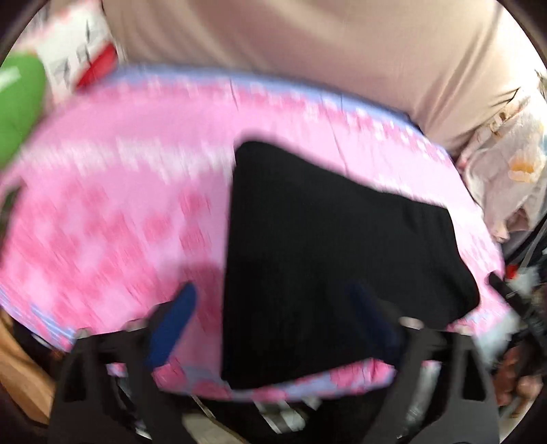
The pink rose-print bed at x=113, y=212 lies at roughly 18.0 cm from the camera.
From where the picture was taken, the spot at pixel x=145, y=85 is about 38.7 cm away.
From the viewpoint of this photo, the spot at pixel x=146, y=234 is 17.6 cm away.
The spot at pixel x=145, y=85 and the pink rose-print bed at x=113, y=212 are 43.6 cm apart.
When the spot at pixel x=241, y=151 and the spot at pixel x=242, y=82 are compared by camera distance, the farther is the spot at pixel x=242, y=82.
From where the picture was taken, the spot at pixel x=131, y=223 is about 17.8 cm away.
